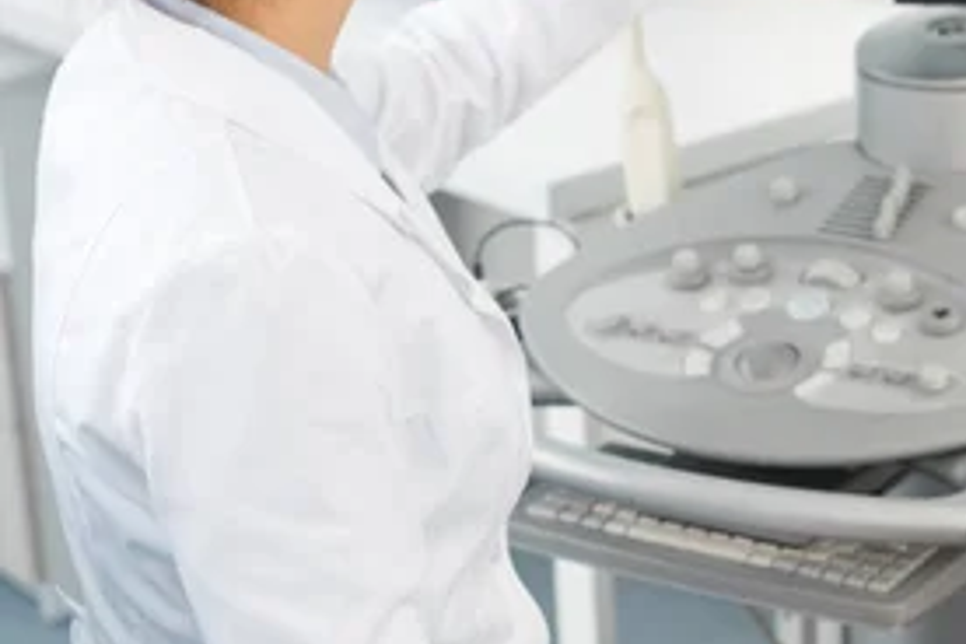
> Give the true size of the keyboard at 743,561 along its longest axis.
approximately 0.28 m
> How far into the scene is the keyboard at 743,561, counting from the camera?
approximately 2.40 m
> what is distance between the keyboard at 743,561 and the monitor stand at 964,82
approximately 0.40 m
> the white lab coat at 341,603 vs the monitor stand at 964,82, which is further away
the monitor stand
